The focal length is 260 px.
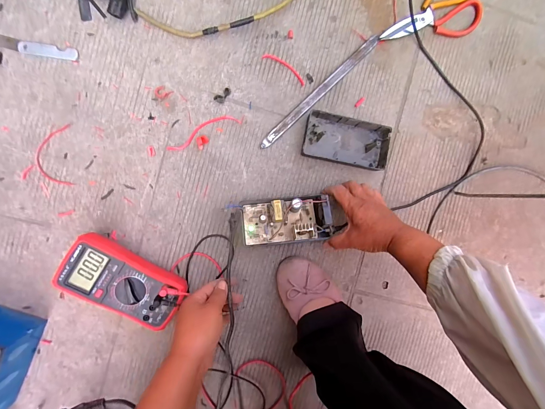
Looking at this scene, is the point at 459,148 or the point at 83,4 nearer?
the point at 83,4

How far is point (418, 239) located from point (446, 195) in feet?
0.77

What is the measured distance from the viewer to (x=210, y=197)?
0.47m

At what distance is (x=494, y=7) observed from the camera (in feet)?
1.67

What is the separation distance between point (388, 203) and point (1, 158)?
26.47 inches

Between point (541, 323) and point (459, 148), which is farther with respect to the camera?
point (459, 148)

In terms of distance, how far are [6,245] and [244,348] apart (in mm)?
440

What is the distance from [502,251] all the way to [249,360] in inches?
21.39

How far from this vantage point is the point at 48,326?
447 millimetres

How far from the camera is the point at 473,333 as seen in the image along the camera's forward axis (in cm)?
25.4

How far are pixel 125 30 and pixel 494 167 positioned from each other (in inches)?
28.36

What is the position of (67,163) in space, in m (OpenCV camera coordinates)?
(-0.344, -0.068, 0.442)

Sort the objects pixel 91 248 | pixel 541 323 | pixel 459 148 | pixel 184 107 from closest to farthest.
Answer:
1. pixel 541 323
2. pixel 91 248
3. pixel 184 107
4. pixel 459 148

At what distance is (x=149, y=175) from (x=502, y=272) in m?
0.50

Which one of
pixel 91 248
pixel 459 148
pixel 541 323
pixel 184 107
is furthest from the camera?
pixel 459 148

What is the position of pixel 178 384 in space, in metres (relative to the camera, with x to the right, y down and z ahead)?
(-0.100, 0.191, 0.279)

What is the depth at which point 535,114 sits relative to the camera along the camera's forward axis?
1.714 ft

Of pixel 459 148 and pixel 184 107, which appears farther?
pixel 459 148

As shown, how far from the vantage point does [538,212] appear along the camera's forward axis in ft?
1.73

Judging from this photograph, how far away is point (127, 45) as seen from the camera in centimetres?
44.2

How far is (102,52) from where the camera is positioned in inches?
17.24

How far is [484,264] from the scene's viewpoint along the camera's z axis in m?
0.29

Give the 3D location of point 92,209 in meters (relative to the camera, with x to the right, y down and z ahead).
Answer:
(-0.308, 0.008, 0.448)
